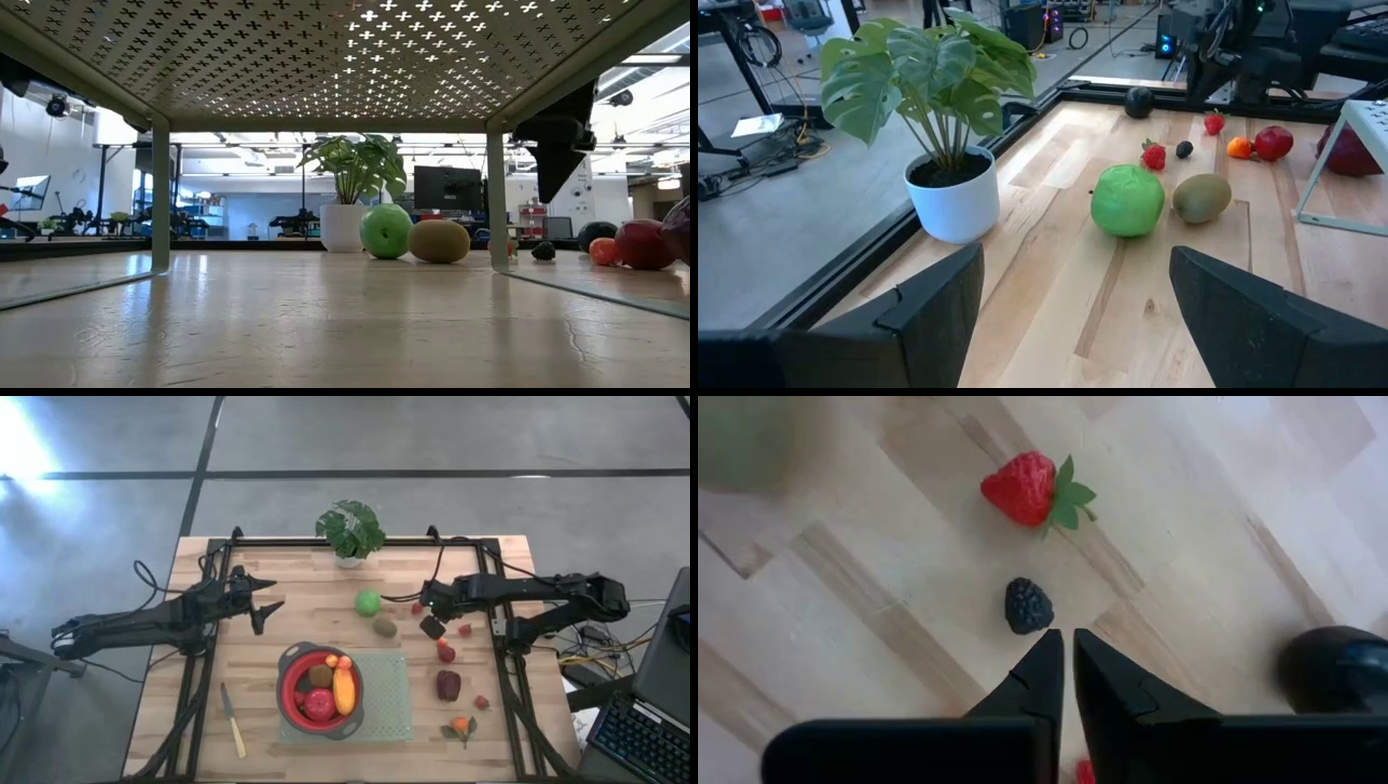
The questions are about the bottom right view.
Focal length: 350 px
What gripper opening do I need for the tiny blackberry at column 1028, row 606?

21 mm

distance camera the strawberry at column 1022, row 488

148 mm

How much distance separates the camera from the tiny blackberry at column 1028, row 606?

163 mm

